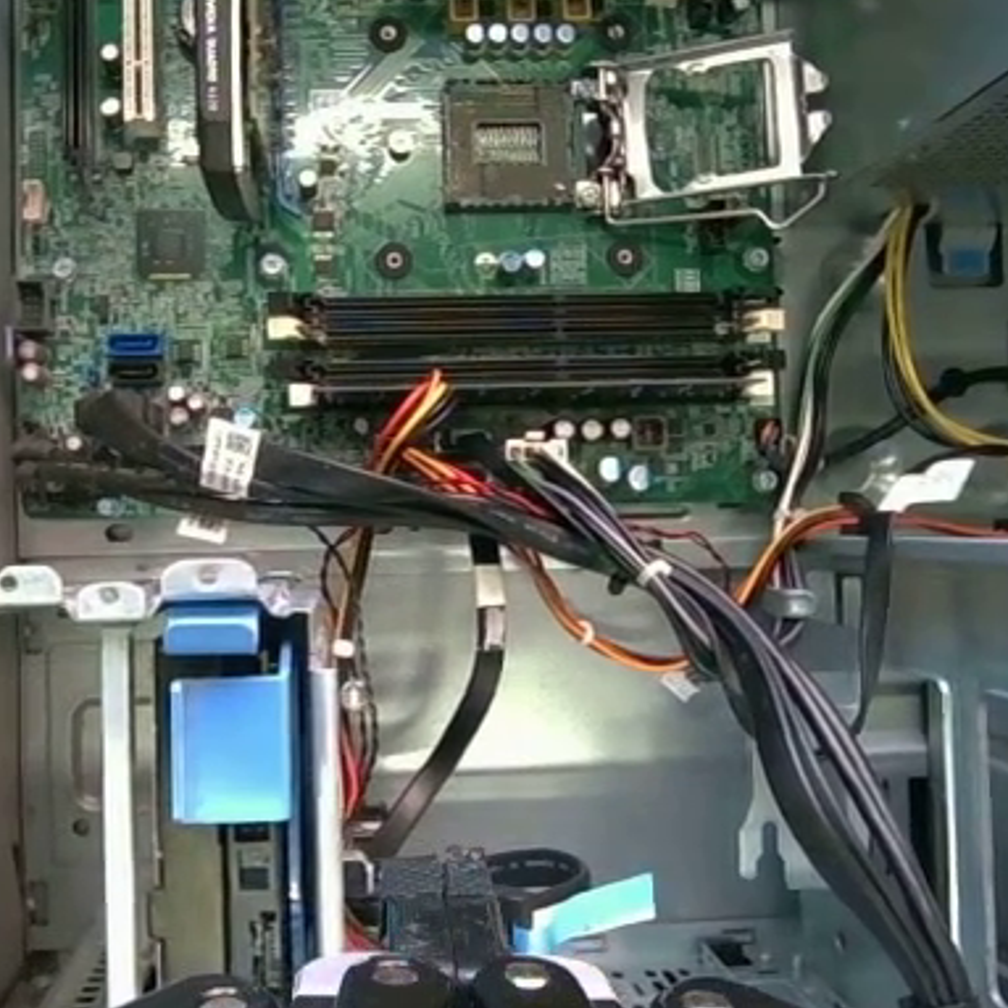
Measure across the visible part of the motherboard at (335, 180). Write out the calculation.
Actual size ≈ 22.2 cm
Edge pixels: (19, 180), (722, 180)
Size in pixels = 722 − 19 = 703 px
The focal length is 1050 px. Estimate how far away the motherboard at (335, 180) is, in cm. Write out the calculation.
Depth = focal length × actual size / size in pixels = 1050 × 22.2 / 703 = 33.2 cm
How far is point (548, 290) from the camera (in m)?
0.335
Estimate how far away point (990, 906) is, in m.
0.234
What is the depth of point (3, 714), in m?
0.320
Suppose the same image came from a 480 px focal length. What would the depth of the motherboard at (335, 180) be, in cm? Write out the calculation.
Depth = focal length × actual size / size in pixels = 480 × 22.2 / 703 = 15.2 cm
